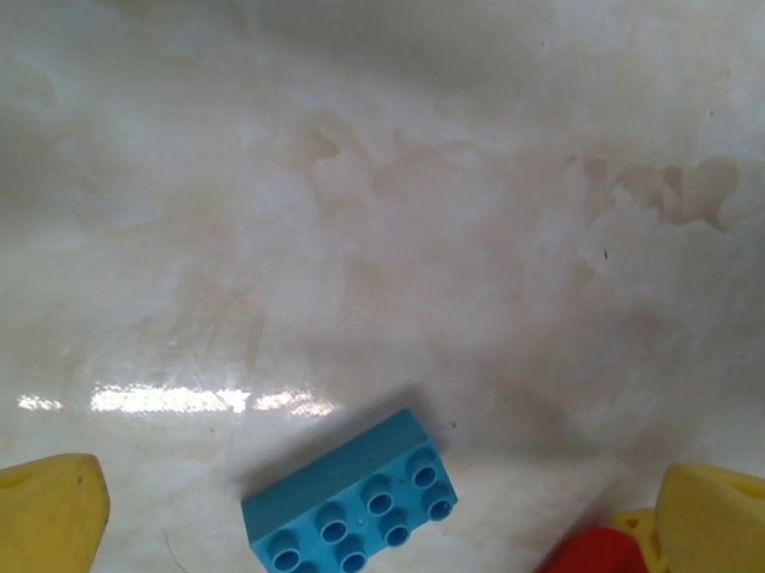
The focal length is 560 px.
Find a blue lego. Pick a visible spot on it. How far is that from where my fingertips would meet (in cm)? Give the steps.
Where the fingertips would meet: pixel (382, 487), depth ≈ 9.4 cm
Blue lego: pixel (357, 501), depth ≈ 17.2 cm
Forward = object depth - fingertip depth = 17.2 - 9.4 = 7.8 cm
Right of the fingertips ≈ -0.7 cm
Down from the fingertips ≈ 3.3 cm
Total distance = √(forward² + right² + down²) = √(7.8² + (-0.7)² + 3.3²) = 8.5 cm
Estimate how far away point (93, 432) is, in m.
0.155
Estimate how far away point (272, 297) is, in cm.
16.1
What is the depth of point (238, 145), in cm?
14.4
